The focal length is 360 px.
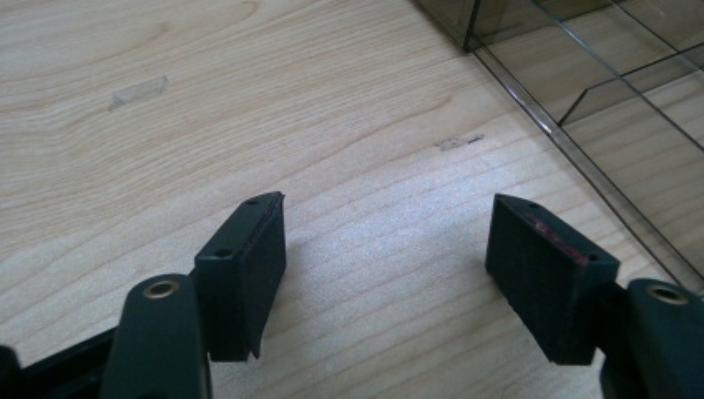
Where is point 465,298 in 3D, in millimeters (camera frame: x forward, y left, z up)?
(102, -32, -28)

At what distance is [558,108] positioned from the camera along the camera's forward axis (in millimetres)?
138

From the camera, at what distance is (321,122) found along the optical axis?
0.14 meters

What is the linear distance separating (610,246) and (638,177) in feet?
0.10

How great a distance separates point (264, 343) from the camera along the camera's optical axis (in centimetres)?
9.6

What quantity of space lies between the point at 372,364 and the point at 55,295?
0.09 metres

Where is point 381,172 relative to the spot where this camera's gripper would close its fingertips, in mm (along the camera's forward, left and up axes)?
(10, 0, 17)

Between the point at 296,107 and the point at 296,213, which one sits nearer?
the point at 296,213

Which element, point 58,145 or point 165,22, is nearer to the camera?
point 58,145

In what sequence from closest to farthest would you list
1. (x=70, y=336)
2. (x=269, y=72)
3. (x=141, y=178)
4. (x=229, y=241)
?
(x=229, y=241) → (x=70, y=336) → (x=141, y=178) → (x=269, y=72)

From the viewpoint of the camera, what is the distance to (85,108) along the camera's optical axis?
0.452ft

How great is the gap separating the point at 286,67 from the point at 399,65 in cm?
4.7

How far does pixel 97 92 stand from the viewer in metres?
0.14

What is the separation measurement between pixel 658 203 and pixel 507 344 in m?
0.07

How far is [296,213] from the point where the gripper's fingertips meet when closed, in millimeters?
28

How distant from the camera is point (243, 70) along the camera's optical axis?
0.487 ft

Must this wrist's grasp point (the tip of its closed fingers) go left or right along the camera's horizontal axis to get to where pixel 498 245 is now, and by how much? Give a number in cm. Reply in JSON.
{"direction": "right", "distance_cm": 2.6}

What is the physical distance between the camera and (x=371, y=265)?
0.11 metres

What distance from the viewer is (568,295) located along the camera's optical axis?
0.06 m

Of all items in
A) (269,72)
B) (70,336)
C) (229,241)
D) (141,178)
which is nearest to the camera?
(229,241)

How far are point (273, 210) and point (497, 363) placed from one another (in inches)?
2.75

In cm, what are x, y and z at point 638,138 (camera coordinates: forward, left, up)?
(13.0, -10.4, 2.2)

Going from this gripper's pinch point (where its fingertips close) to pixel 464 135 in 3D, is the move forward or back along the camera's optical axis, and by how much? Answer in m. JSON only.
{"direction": "forward", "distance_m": 0.018}

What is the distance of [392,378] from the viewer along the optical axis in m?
0.09

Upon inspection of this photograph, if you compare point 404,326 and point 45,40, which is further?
point 45,40

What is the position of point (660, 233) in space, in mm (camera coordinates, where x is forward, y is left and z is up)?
(112, -96, -11)

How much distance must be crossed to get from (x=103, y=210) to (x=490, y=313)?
0.405ft
